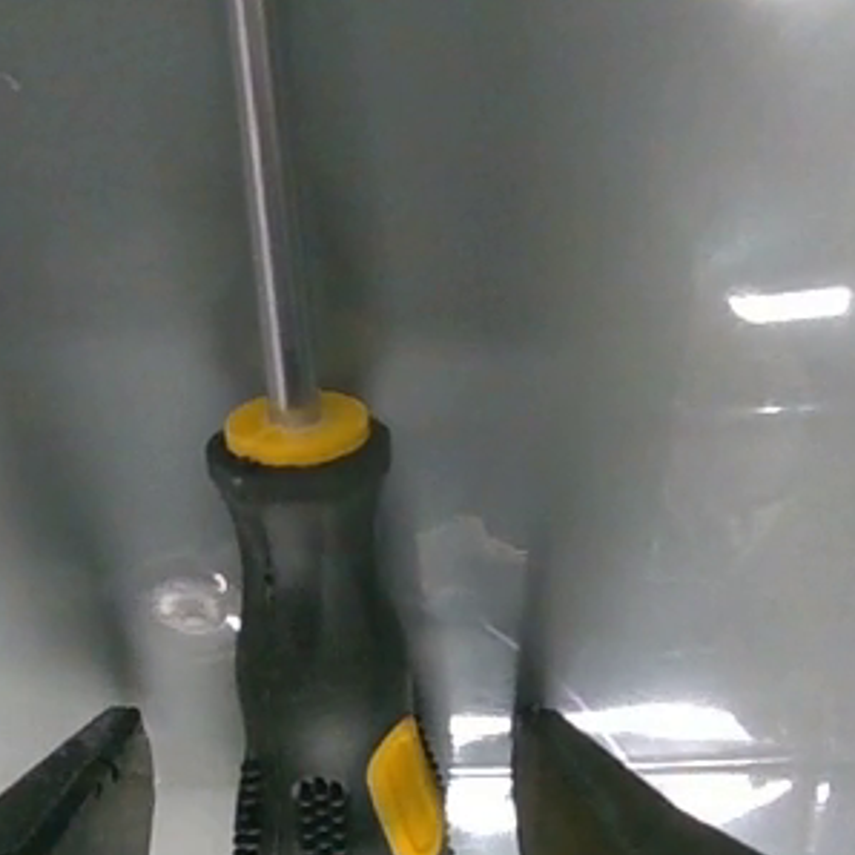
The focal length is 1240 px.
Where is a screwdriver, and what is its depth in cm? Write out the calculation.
Position in the image: (339, 799)
Endpoints: (211, 476), (389, 464)
Apparent size = √((389 - 211)² + (476 - 464)²) = 178 px
Physical size ≈ 1.8 cm
Distance = focal length · physical size / apparent size = 1240 · 1.8 / 178 = 12.5 cm
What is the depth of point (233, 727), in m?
0.161
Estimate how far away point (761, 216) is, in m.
0.119
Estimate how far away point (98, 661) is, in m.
0.156
